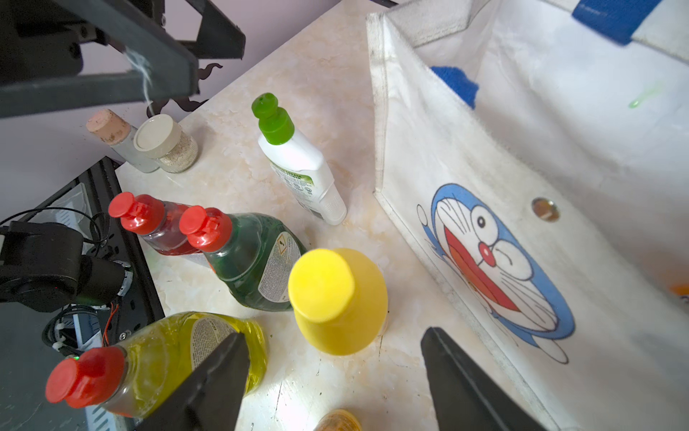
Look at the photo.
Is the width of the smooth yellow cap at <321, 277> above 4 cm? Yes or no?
no
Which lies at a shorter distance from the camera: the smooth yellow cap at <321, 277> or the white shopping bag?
Looks like the smooth yellow cap.
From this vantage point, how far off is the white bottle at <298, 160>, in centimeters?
Looks like 24.6 cm.
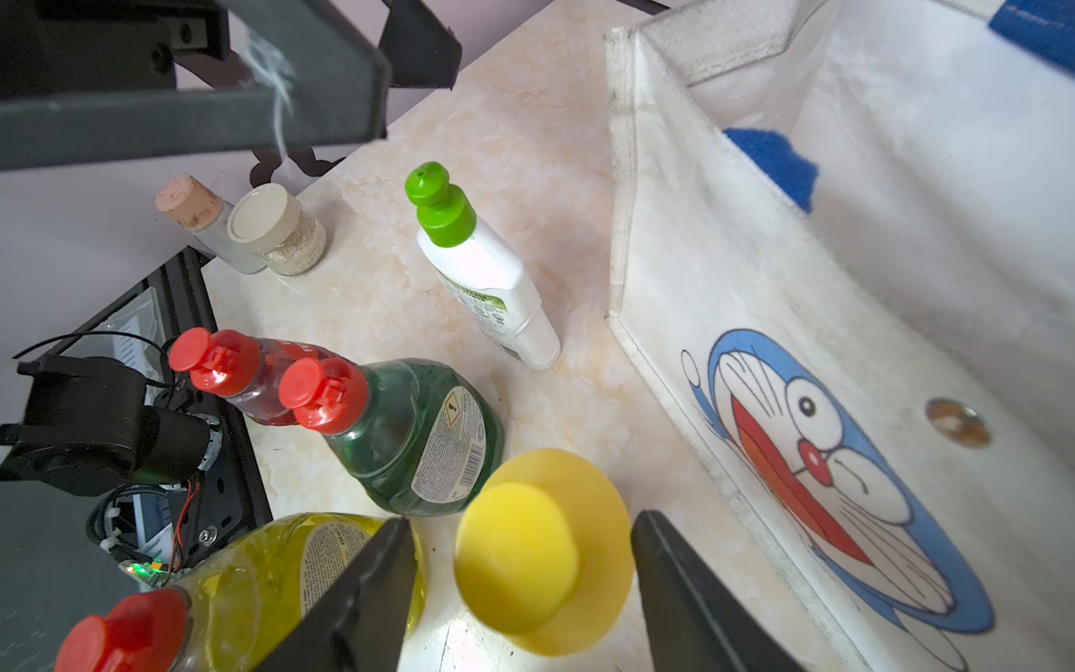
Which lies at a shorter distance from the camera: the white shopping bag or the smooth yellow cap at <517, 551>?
Looks like the smooth yellow cap.
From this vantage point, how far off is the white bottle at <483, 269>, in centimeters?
Looks like 22.8 cm.
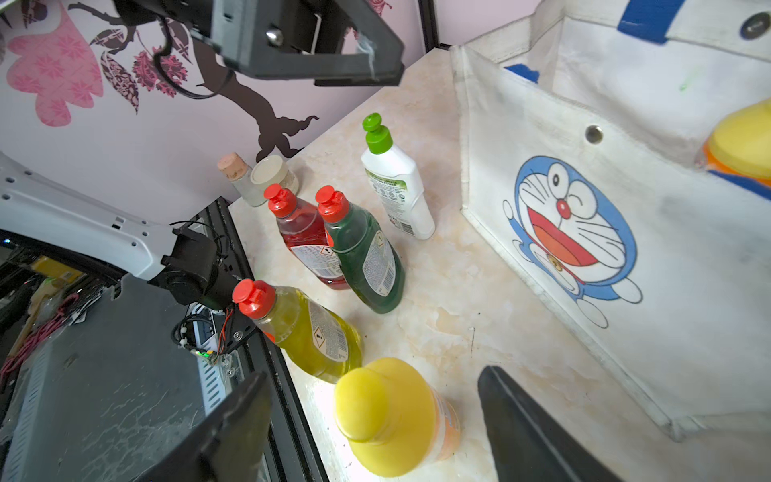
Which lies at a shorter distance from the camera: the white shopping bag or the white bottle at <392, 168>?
Looks like the white shopping bag.
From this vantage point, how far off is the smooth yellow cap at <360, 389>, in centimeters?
Looks like 12.4 cm.
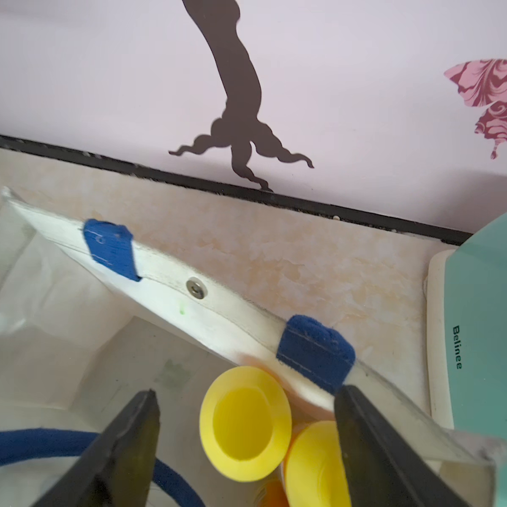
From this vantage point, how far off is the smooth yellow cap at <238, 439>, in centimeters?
Looks like 15.3 cm.
